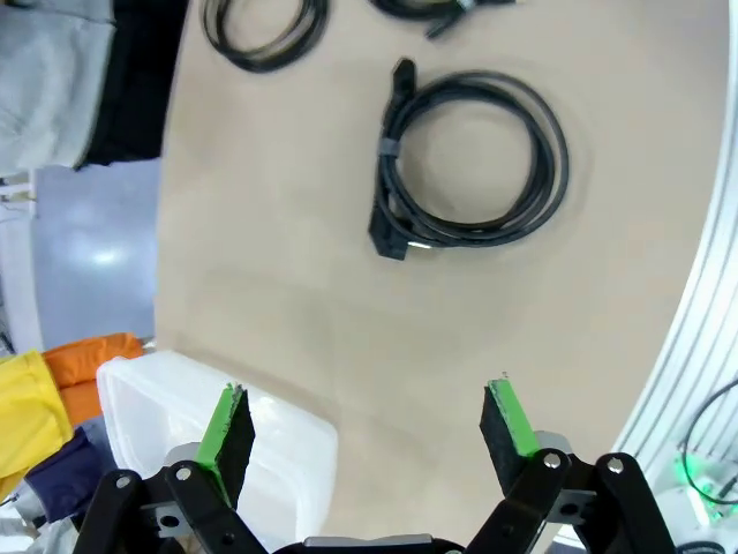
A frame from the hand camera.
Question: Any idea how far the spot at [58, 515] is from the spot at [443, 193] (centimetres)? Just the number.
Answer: 330.1

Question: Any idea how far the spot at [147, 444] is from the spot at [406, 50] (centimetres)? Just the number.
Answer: 62.5

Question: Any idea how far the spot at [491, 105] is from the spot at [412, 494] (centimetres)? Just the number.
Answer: 42.1

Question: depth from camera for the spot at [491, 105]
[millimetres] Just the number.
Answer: 322

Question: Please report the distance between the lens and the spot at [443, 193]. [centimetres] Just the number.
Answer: 35.7

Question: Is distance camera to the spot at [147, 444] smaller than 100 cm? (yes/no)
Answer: Yes.

